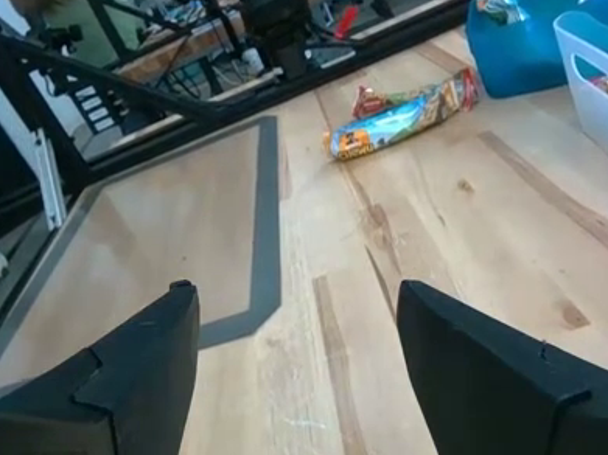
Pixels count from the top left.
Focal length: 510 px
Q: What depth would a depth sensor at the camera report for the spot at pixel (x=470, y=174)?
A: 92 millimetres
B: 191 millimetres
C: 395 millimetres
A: C
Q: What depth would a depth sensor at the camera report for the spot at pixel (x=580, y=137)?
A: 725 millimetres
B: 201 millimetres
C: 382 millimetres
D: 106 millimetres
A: C
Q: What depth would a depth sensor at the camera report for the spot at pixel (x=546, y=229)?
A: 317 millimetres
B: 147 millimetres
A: A
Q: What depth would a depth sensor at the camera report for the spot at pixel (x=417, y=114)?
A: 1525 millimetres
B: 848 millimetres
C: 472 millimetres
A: C
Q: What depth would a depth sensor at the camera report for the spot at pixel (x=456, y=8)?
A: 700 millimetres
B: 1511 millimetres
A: A
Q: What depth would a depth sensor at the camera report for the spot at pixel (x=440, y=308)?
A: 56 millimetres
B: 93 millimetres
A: B
